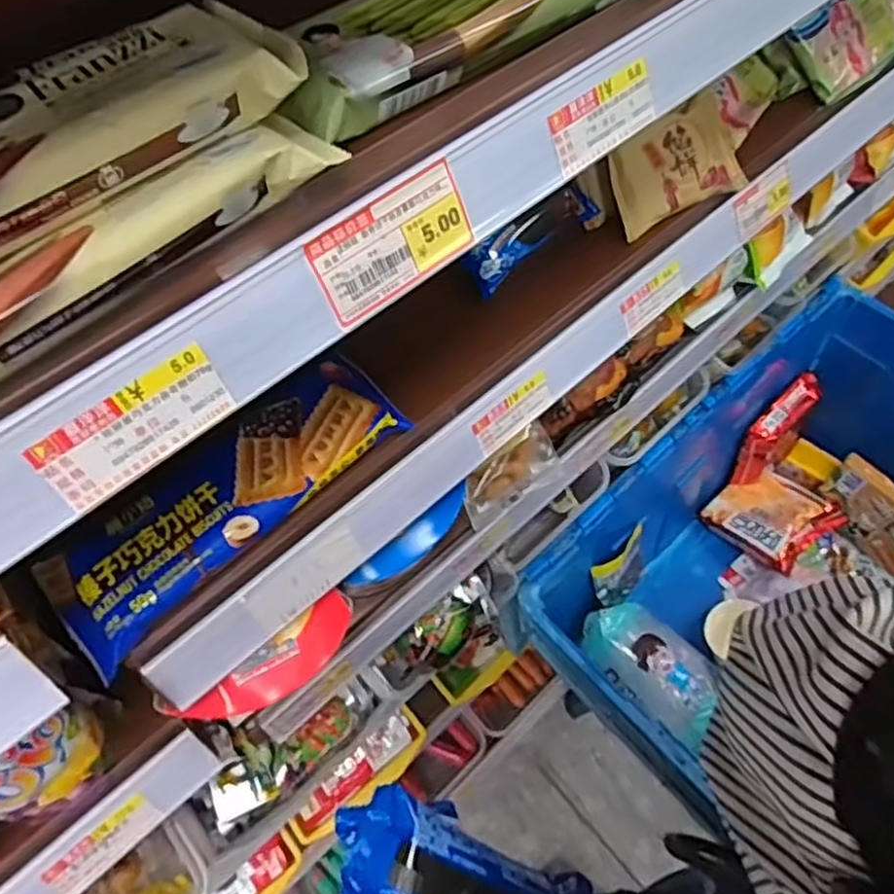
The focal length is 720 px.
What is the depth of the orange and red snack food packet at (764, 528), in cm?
97.3
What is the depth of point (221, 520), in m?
0.393
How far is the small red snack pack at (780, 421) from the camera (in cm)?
97.3
